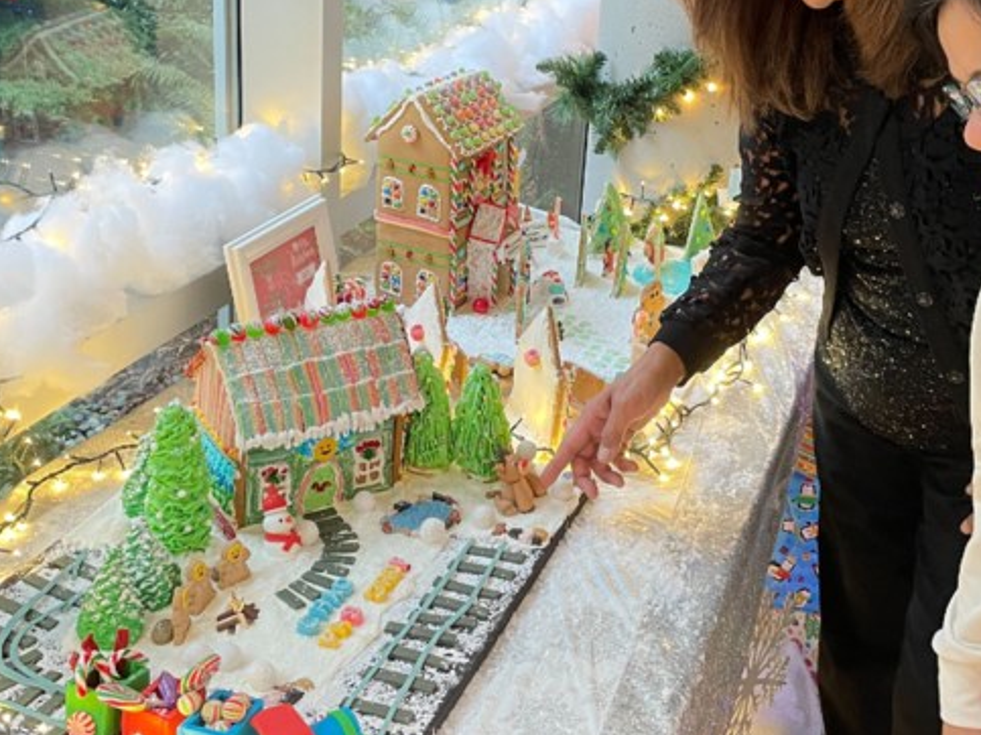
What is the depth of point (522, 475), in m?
1.541
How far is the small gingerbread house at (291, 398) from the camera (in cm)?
145.8
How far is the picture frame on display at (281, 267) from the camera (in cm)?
173.0
